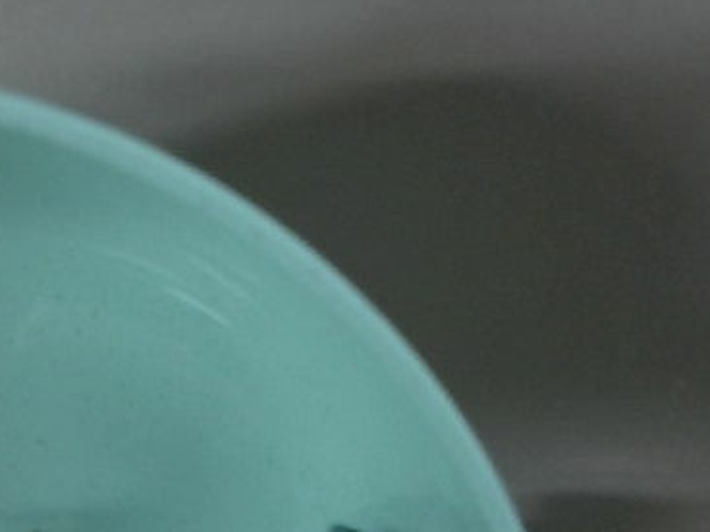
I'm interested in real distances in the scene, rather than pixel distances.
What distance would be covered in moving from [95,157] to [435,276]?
0.212ft

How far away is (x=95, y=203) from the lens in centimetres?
14.9

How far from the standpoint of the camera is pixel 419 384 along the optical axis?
0.162 m

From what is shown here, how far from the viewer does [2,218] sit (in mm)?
147

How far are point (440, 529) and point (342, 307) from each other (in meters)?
0.042

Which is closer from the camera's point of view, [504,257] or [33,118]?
[33,118]

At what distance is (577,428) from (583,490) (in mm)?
12

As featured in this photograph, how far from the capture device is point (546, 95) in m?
0.162

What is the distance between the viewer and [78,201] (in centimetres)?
14.8

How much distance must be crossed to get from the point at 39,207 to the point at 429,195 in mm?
68

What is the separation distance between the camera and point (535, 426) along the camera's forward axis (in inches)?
6.75

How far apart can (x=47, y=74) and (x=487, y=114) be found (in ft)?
0.264

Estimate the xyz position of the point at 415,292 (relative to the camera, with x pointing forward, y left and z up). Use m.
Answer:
(0.168, -0.011, -0.005)

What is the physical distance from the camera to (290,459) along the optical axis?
15.6 centimetres

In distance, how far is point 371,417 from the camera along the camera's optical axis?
156mm

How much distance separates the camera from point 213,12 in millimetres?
160

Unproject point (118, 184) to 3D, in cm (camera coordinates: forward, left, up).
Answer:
(14.9, 4.0, 1.4)

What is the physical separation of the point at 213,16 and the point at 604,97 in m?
0.072

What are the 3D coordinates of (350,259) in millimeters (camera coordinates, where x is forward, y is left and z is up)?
(167, 1, 1)
